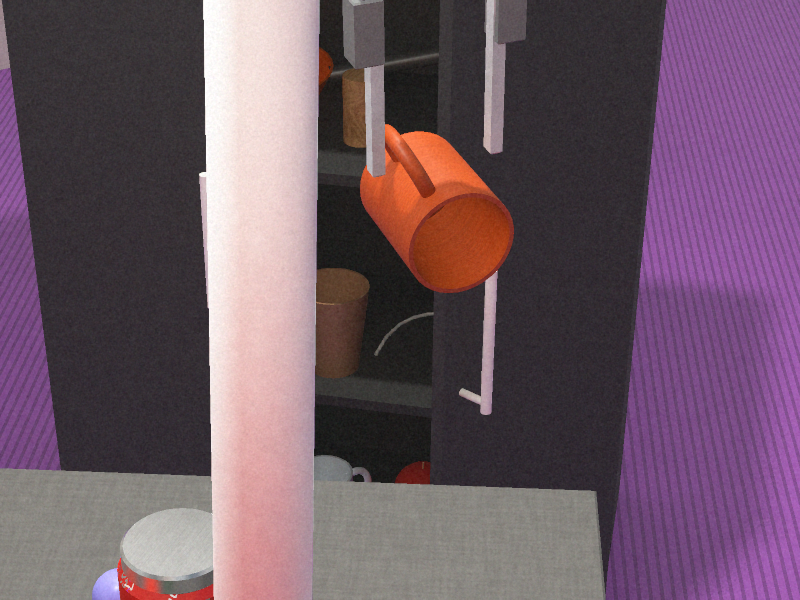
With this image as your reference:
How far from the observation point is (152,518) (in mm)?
1063

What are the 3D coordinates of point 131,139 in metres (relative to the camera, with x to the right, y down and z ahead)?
(-0.290, -0.174, 1.714)

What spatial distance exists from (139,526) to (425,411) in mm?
894

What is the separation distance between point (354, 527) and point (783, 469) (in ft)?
4.12

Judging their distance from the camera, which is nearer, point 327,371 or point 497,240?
point 497,240

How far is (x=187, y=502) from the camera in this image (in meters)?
1.28

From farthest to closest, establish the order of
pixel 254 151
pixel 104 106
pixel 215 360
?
pixel 104 106 > pixel 215 360 > pixel 254 151

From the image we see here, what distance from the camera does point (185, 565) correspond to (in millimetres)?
1021

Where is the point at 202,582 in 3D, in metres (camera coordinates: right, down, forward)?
(-0.127, 0.182, 1.019)

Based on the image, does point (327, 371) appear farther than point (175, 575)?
Yes

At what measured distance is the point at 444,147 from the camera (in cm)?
101.2

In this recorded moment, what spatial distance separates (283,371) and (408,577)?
0.63 m

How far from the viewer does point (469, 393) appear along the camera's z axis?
5.042ft

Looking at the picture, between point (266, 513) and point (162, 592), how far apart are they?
1.371 ft

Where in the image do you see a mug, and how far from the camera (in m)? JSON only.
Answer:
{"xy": [452, 231], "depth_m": 1.038}

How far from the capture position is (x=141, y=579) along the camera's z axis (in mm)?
1017

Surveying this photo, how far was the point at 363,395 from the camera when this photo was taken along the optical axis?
1.94m

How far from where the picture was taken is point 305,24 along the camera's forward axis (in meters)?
0.56
